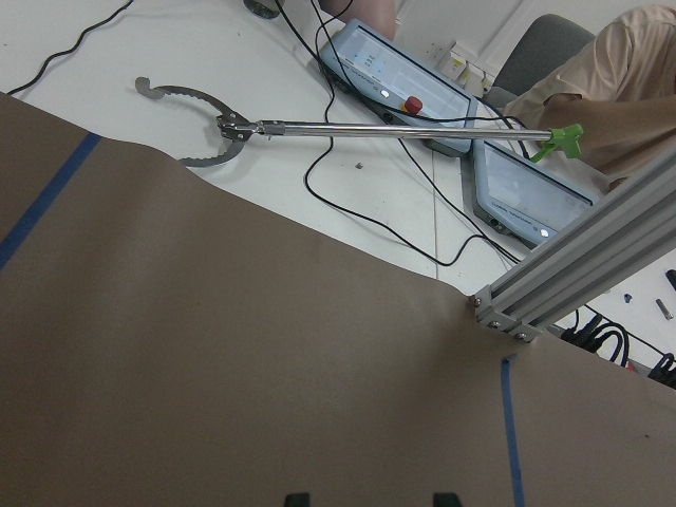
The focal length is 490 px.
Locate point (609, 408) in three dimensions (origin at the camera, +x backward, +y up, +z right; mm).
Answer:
(-493, -153, 273)

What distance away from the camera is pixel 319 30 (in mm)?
911

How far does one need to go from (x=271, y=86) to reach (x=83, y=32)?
0.254 metres

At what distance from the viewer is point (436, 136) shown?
0.790 meters

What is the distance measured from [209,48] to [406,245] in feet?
1.338

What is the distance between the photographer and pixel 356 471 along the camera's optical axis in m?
0.324

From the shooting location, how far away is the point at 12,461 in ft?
0.792

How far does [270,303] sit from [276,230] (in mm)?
73

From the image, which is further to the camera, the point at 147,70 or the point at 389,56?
the point at 389,56

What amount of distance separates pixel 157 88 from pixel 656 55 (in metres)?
1.075

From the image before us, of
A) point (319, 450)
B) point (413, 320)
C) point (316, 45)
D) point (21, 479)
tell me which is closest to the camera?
point (21, 479)

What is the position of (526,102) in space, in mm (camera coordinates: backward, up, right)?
(-1348, 421, 516)

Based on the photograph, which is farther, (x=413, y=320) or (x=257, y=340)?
(x=413, y=320)

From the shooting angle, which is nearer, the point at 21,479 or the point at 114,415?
the point at 21,479

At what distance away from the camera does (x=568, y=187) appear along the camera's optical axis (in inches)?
37.79

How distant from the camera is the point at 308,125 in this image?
0.654 meters

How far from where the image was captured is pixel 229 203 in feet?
1.341

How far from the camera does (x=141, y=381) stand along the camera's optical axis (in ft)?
0.961

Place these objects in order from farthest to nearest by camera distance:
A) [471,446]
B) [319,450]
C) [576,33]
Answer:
[576,33] → [471,446] → [319,450]

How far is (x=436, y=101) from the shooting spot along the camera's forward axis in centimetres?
91.1

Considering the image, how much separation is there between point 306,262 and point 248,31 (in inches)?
21.69

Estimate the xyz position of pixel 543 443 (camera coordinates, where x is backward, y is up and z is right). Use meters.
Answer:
(-0.421, -0.160, 0.176)

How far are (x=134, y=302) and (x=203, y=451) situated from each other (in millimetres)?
105
